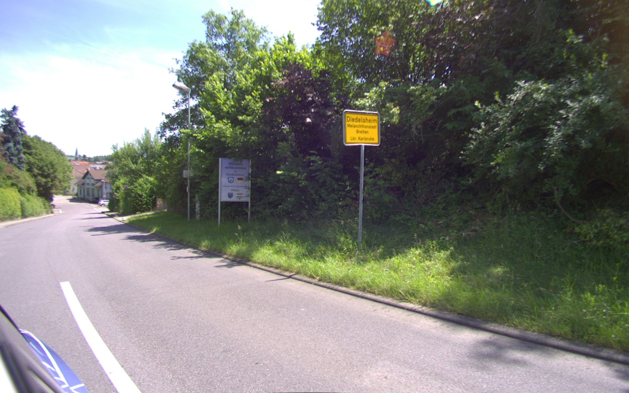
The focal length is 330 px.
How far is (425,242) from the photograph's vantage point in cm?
656

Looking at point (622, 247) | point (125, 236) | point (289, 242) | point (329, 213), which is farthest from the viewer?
point (125, 236)

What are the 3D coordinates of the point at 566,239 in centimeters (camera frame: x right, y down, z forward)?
(405, 68, 515)

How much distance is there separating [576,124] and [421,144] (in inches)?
163

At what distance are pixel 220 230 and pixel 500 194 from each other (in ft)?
27.2

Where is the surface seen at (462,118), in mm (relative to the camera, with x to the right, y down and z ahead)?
(3645, -1771, 7775)

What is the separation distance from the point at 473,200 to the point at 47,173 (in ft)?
244

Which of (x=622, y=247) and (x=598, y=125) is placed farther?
(x=598, y=125)

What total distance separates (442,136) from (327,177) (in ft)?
11.4

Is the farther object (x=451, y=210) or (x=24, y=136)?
(x=24, y=136)

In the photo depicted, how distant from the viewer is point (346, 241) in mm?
6998

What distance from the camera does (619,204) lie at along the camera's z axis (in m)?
5.77

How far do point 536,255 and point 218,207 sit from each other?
425 inches

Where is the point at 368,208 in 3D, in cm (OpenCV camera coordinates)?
(154, 33, 852)

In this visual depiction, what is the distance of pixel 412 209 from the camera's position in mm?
7945

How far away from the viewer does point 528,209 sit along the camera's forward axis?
6.35 m

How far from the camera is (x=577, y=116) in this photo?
509cm

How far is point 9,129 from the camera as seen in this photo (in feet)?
157

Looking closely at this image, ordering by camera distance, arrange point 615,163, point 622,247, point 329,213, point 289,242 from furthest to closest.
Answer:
point 329,213 → point 289,242 → point 615,163 → point 622,247

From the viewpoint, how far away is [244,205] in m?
12.2

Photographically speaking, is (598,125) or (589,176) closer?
(598,125)

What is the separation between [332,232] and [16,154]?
198ft

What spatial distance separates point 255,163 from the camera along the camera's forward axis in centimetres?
1175
